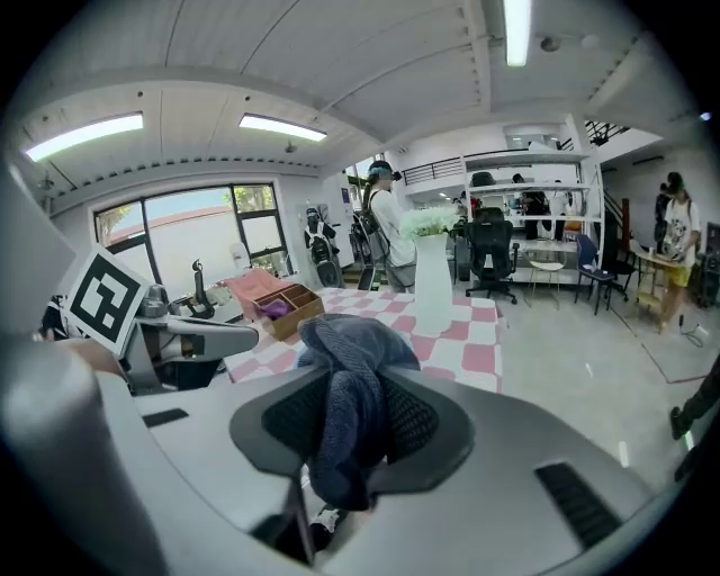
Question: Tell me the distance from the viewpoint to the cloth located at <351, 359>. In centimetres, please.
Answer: That's 9.2 cm.

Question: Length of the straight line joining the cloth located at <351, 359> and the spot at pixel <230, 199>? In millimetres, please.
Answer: I'd say 3843 mm.

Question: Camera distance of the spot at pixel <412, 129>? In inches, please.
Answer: Roughly 89.7 in from the viewpoint.

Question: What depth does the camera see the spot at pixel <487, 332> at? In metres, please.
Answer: That's 0.339 m.

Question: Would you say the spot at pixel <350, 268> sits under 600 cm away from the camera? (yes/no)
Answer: Yes

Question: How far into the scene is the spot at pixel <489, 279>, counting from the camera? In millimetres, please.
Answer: The camera is 1703 mm from the spot at pixel <489, 279>.

